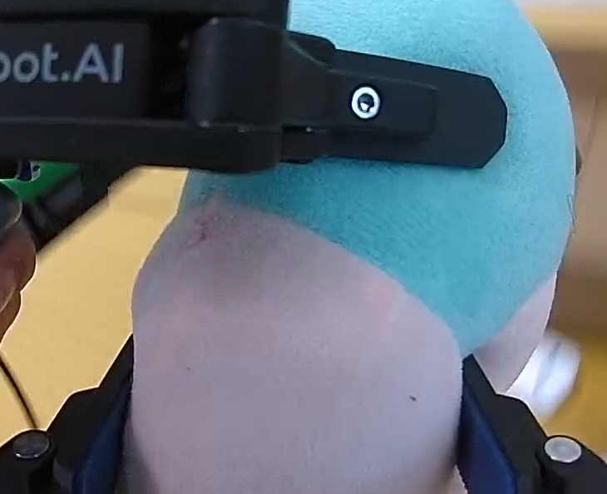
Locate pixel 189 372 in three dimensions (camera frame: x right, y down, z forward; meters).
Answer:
(-0.021, 0.024, 0.093)

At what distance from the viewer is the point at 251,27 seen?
0.178 feet

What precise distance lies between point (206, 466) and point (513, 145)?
0.087 m

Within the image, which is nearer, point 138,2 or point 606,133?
point 138,2

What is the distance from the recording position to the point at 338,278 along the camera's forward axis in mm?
93

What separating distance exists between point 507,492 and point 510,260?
47 millimetres

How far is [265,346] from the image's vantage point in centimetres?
9.1

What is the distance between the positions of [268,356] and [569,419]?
0.784 ft

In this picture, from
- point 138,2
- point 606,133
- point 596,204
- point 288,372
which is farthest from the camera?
point 606,133

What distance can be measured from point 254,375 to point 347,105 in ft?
0.163

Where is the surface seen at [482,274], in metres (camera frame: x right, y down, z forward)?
(0.036, 0.006, 0.098)

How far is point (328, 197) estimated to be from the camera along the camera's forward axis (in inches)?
3.70

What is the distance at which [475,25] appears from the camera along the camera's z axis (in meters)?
0.095

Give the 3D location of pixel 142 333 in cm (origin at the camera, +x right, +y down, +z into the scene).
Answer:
(-3.3, 1.8, 10.0)

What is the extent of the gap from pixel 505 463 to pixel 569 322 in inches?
10.58

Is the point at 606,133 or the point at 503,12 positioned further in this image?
the point at 606,133

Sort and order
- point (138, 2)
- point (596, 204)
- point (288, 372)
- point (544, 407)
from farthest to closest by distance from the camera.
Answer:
point (596, 204), point (544, 407), point (288, 372), point (138, 2)

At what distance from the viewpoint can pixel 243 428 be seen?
3.52 inches

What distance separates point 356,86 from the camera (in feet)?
0.254

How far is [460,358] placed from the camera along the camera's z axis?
4.08 inches

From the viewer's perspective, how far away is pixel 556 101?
3.99 inches

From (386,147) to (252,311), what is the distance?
1.48 inches

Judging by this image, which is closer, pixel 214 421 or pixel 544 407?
pixel 214 421
